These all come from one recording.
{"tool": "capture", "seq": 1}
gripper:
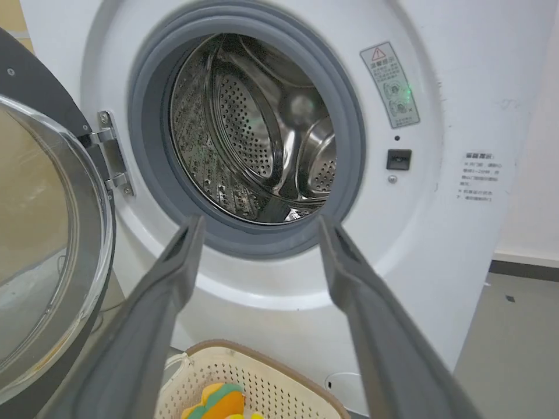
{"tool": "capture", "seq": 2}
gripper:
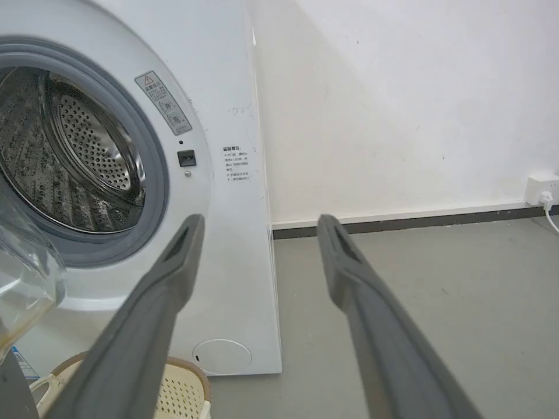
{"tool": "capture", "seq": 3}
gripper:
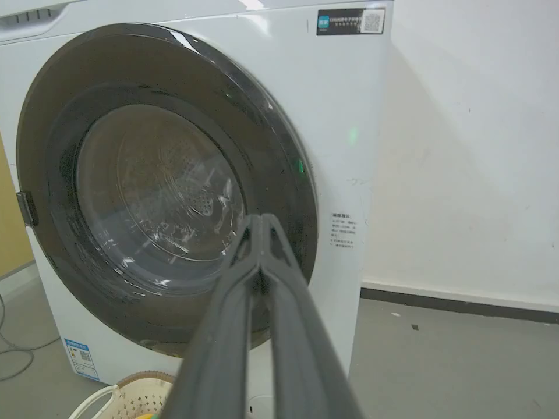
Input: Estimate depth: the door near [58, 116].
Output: 38.2 centimeters.
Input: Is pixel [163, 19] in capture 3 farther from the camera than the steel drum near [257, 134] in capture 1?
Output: No.
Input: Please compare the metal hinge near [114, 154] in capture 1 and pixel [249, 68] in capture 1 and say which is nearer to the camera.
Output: The metal hinge near [114, 154] in capture 1.
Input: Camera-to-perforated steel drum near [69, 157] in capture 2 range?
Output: 67.7 centimeters.
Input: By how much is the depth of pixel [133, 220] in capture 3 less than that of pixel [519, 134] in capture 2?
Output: 37.8 centimeters.
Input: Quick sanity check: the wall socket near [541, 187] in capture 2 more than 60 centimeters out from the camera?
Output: Yes.
